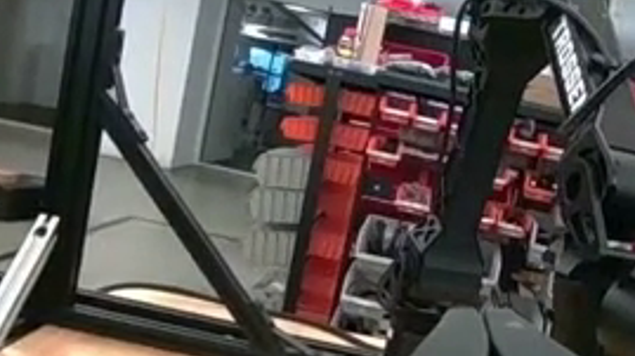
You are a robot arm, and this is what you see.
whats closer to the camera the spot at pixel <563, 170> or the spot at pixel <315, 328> the spot at pixel <563, 170>
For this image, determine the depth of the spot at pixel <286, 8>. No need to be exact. ~537 cm
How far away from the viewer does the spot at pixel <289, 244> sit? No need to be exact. ~279 cm
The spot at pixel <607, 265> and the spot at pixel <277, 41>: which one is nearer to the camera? the spot at pixel <607, 265>
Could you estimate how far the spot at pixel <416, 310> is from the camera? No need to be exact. ~73 cm
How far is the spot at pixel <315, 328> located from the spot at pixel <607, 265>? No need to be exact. ~50 cm
